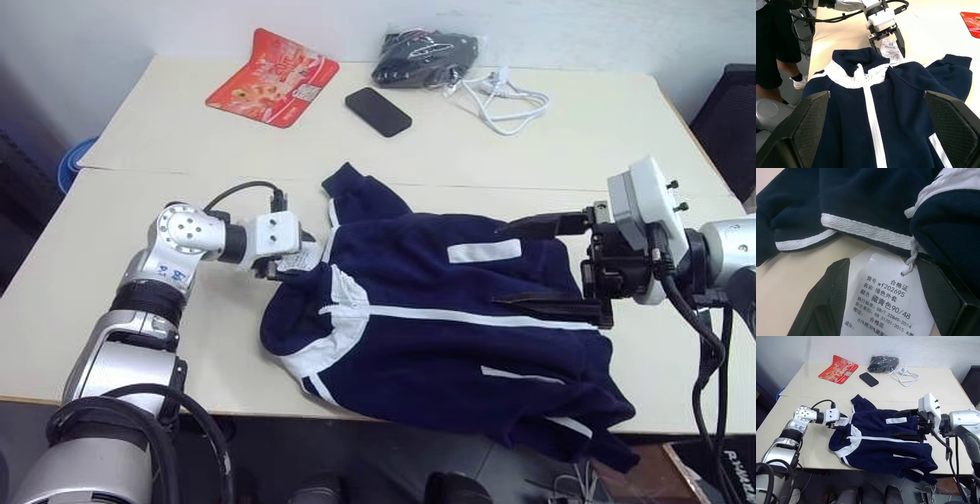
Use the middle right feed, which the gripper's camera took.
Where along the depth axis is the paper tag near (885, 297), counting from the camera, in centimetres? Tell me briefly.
The range from the camera to the paper tag near (885, 297) is 9.7 cm.
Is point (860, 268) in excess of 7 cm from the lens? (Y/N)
Y
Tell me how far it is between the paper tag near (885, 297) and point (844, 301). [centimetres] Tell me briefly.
The distance of the paper tag near (885, 297) from point (844, 301) is about 3.1 cm.
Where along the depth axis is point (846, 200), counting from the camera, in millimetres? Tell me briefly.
The distance between the lens and point (846, 200) is 98 mm.
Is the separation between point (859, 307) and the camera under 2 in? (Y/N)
N
